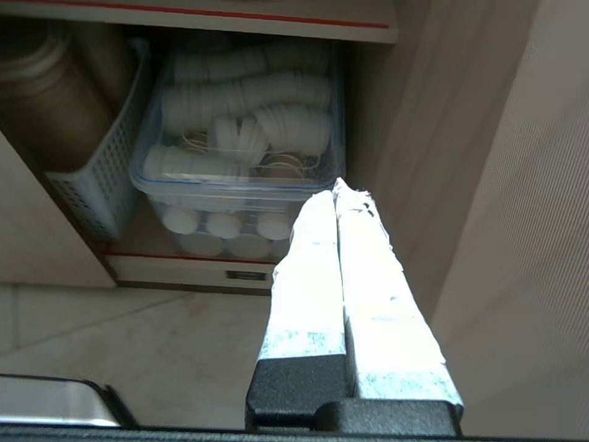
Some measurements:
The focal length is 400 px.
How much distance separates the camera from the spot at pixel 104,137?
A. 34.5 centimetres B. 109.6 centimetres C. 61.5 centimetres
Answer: C.
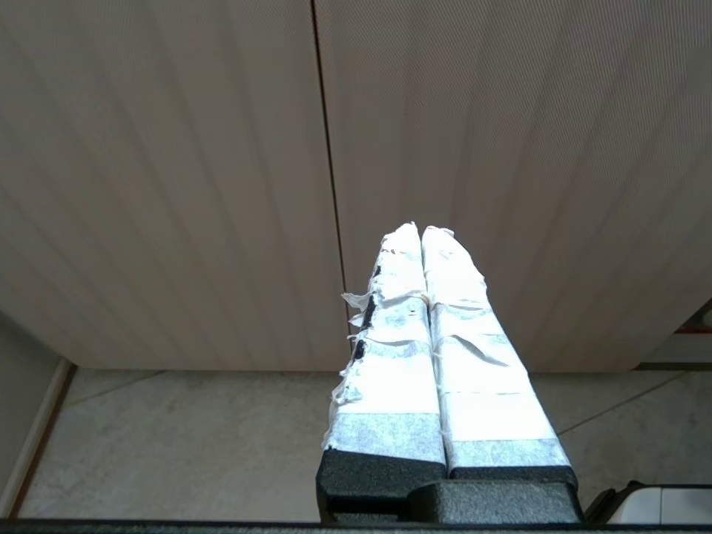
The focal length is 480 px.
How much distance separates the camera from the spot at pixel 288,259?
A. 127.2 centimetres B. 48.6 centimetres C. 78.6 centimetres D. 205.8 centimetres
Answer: B.
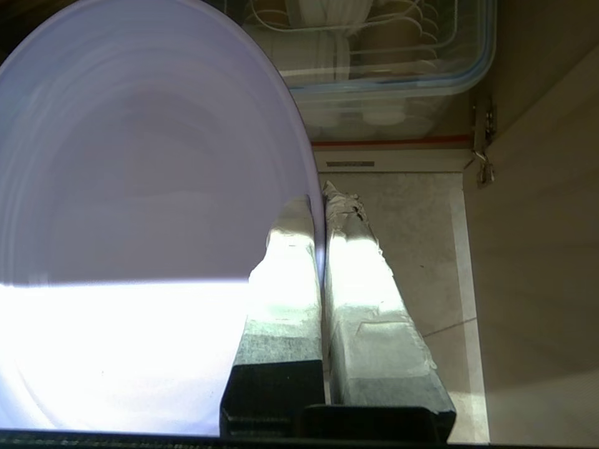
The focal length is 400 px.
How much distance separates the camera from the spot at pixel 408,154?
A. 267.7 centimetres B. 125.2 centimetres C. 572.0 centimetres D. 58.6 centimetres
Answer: D.
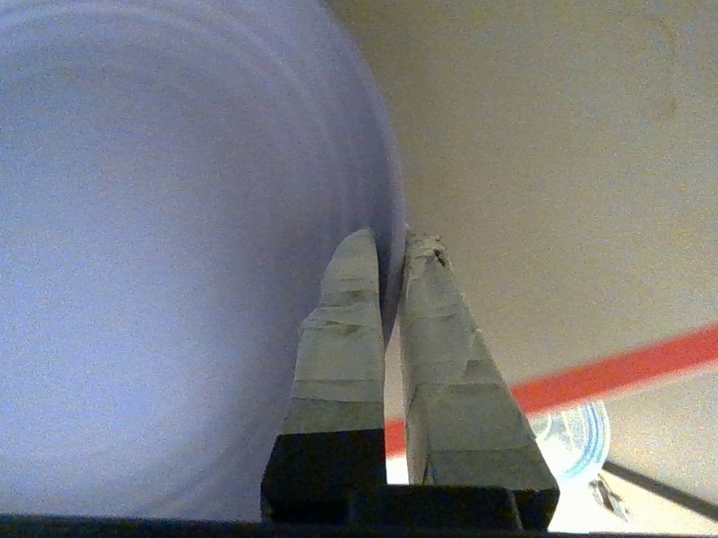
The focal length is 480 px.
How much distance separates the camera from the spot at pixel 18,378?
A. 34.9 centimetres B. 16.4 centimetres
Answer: B.
